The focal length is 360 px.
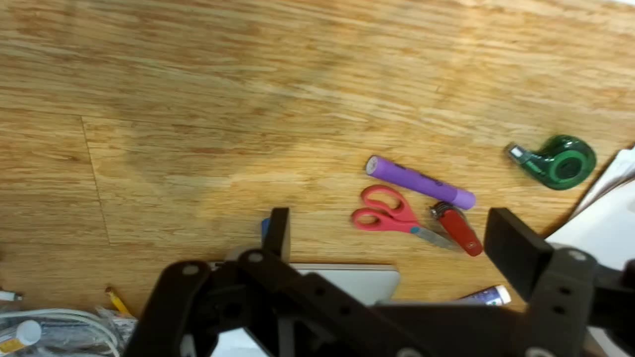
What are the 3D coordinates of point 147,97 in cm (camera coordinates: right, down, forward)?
(-12.3, -5.9, 26.0)

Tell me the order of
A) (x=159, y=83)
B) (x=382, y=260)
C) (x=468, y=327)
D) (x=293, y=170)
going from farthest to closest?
(x=382, y=260) > (x=293, y=170) > (x=159, y=83) > (x=468, y=327)

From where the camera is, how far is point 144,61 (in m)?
0.244

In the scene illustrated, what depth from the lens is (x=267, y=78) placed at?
10.33 inches

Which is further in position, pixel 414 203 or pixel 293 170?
pixel 414 203

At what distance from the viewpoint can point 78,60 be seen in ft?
0.781

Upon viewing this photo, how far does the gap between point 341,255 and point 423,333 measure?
0.310m

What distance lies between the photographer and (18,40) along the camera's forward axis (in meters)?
0.227

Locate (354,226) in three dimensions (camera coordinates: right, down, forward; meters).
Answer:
(0.036, 0.047, 0.369)

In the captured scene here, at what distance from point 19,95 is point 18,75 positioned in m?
0.015

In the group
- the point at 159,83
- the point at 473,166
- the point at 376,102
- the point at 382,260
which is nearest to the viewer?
the point at 159,83

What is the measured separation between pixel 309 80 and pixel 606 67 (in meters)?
0.242

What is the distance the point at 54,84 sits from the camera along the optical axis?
0.245m

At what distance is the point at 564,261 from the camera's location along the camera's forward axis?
113 millimetres

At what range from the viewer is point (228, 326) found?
116 millimetres

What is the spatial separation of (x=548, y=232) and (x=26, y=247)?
0.532m

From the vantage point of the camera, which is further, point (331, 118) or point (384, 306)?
point (331, 118)

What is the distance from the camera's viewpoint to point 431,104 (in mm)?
295

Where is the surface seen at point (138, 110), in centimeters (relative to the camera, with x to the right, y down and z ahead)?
(-13.1, -5.1, 26.4)

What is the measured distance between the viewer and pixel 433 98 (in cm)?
29.1

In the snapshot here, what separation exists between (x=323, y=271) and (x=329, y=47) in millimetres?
232

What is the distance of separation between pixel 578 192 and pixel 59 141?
477 millimetres
